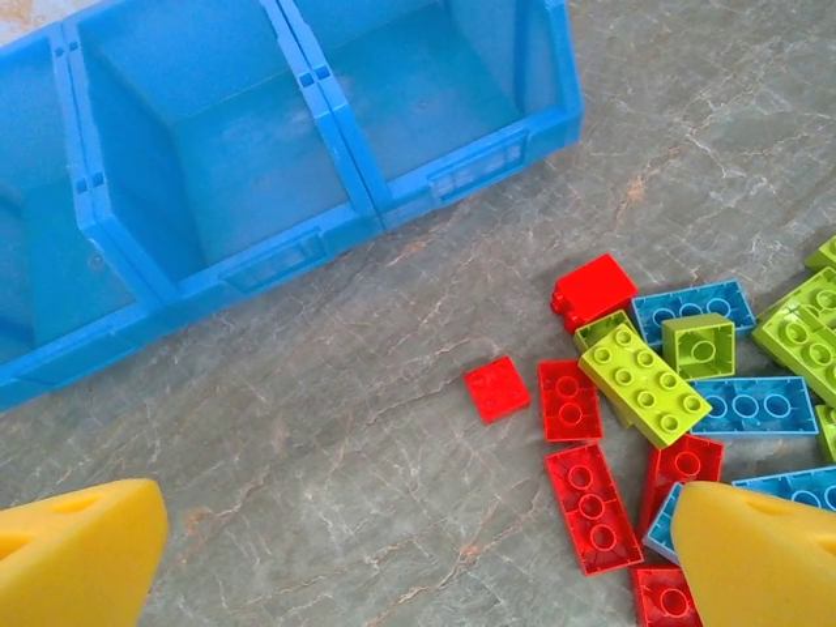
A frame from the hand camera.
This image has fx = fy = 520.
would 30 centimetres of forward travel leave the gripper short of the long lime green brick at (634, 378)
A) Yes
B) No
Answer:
B
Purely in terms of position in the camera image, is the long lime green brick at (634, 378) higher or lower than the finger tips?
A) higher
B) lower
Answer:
A
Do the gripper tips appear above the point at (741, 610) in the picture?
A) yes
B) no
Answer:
A
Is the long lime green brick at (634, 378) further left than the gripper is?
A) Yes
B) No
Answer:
B
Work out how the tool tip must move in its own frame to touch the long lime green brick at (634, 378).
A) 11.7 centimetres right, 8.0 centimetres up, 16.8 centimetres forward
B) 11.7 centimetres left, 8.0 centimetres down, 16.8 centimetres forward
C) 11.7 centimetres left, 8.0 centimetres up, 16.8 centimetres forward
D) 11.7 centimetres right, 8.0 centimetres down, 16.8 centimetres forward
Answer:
D
